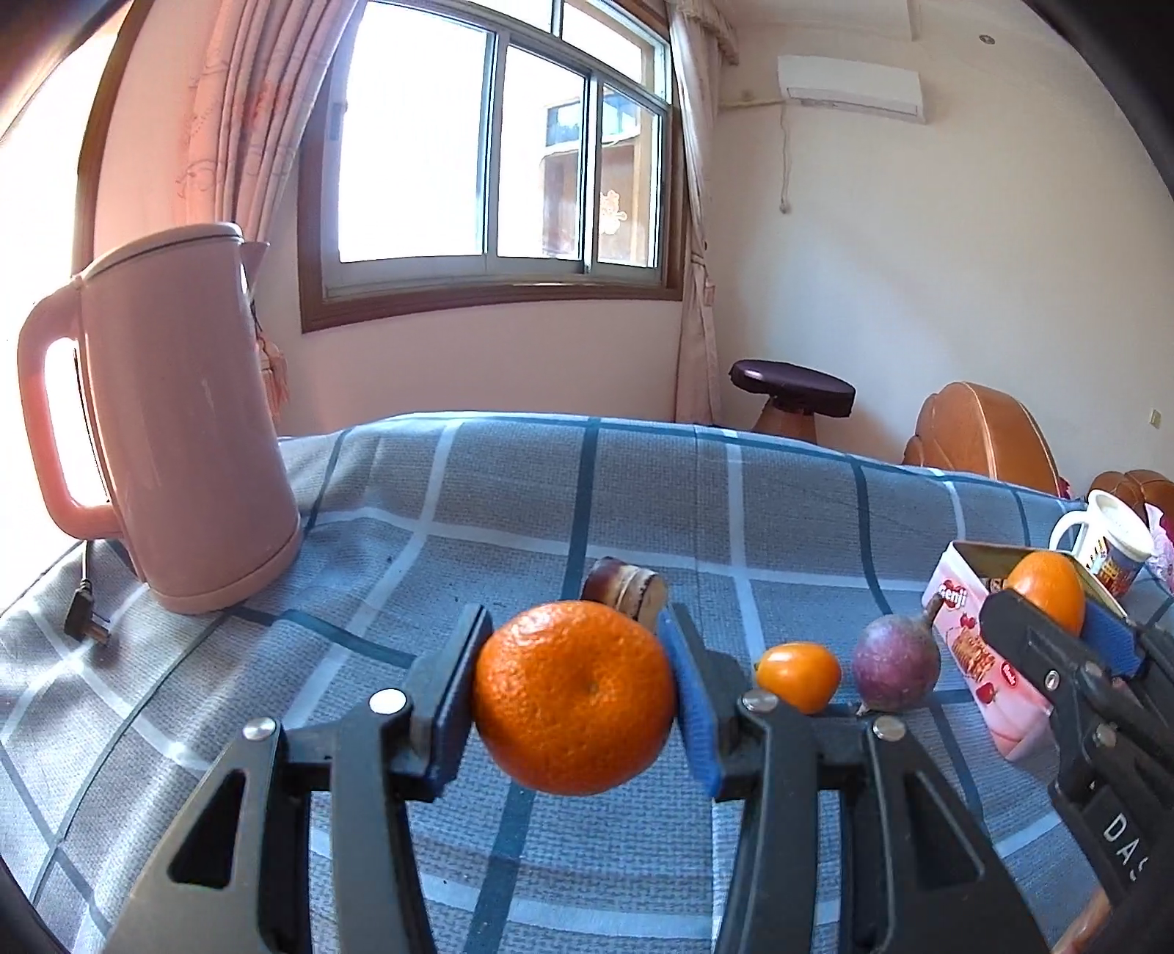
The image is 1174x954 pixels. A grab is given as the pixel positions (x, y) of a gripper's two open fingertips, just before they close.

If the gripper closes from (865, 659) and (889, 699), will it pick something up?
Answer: No

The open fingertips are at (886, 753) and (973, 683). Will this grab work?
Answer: No

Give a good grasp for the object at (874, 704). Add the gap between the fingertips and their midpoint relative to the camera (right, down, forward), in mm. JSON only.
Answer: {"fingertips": [[843, 686], [944, 636]], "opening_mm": 88, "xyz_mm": [160, 76, 166]}

